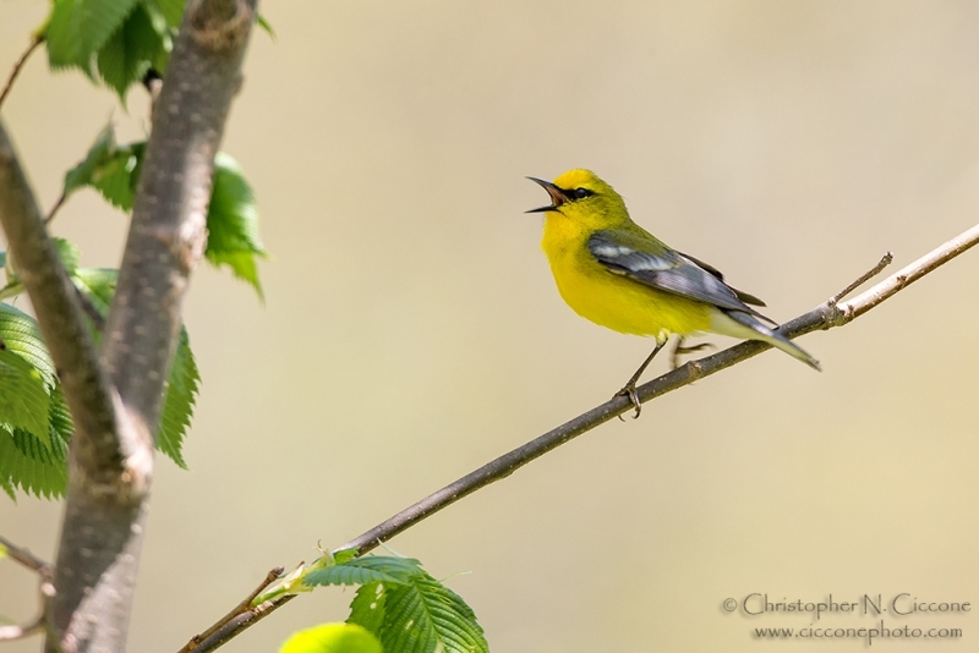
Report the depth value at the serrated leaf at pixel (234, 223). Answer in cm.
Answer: 39.6 cm.
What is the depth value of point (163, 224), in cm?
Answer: 36.8 cm.
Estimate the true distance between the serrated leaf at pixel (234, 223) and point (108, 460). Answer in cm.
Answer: 7.8 cm.
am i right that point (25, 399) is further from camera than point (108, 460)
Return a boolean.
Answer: True
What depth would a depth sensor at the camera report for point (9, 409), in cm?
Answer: 41.8 cm.
